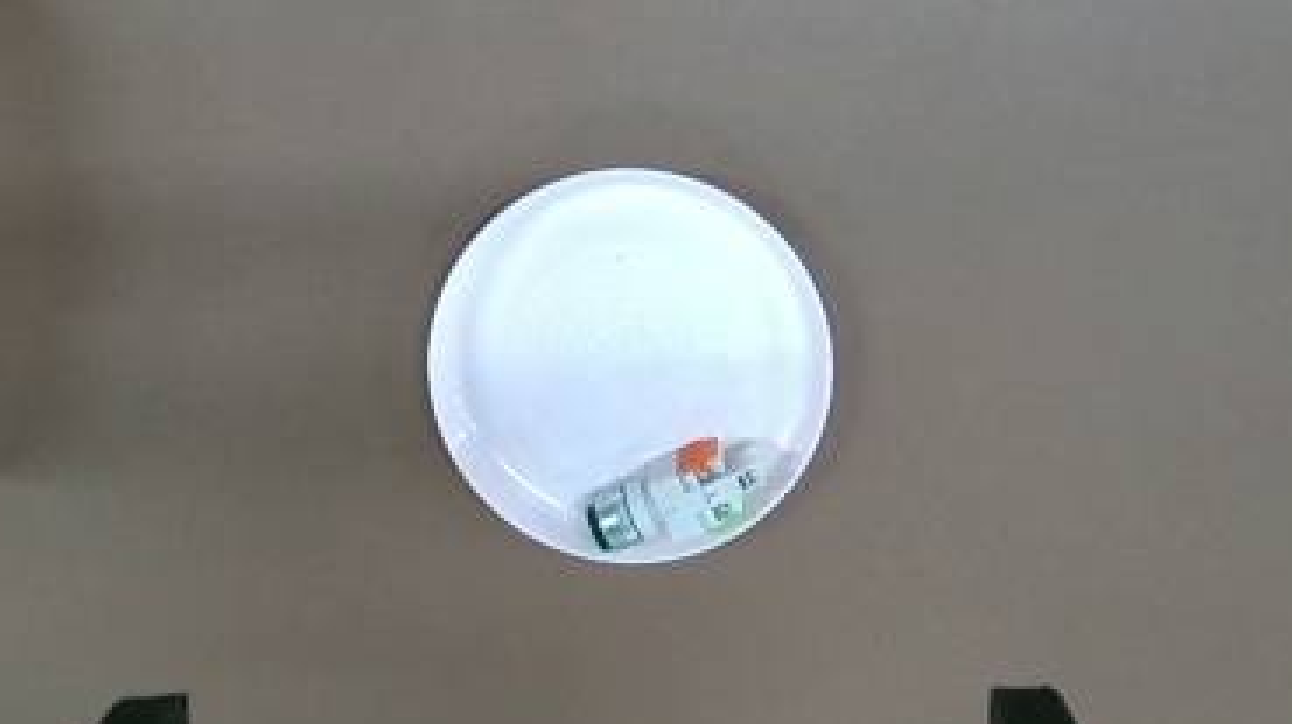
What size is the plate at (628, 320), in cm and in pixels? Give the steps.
Physical size ≈ 18.5 cm
Opposite edges: (428, 365), (831, 365)
Size in pixels = 831 - 428 = 403 px
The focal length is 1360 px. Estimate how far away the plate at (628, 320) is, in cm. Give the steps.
Depth = focal length * physical size / size in pixels = 1360 * 18.5 / 403 = 62.4 cm
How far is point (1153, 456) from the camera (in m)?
0.633
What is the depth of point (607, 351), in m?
0.631
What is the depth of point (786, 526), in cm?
64.4
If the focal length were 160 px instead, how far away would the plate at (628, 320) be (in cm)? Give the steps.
Depth = focal length * physical size / size in pixels = 160 * 18.5 / 403 = 7.3 cm
